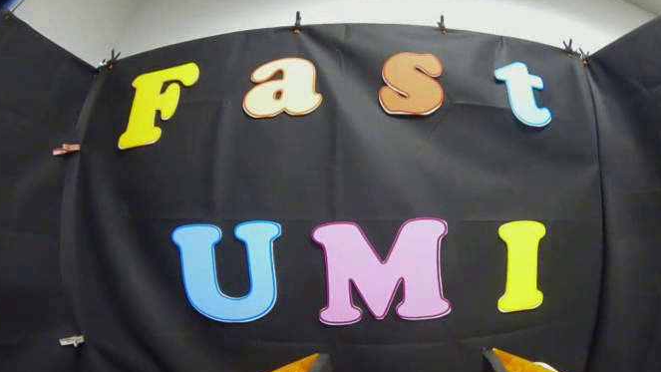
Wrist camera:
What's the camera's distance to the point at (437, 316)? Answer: 79.7 cm
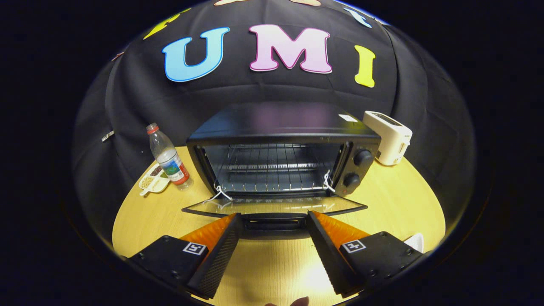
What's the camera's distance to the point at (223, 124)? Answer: 22.2 cm
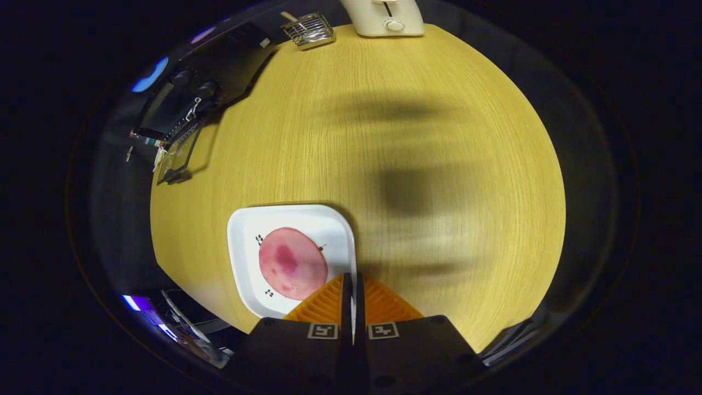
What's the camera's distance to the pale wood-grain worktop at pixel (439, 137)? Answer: 15.9 cm
